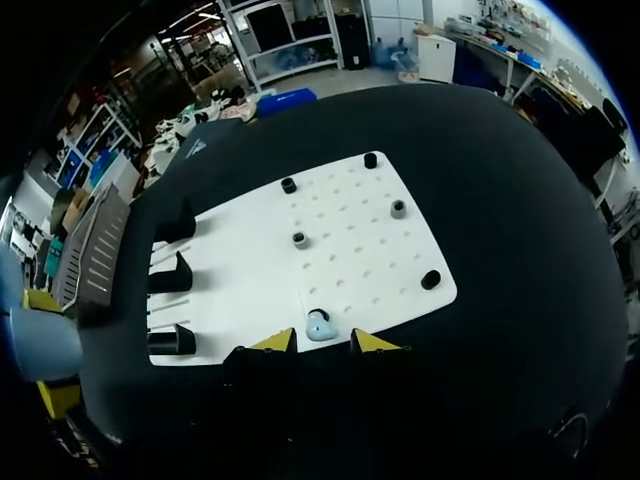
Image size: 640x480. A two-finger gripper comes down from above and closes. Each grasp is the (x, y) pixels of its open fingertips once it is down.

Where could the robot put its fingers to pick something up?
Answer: [[295, 286], [361, 363]]

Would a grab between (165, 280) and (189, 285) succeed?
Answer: No

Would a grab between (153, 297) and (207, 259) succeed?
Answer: Yes

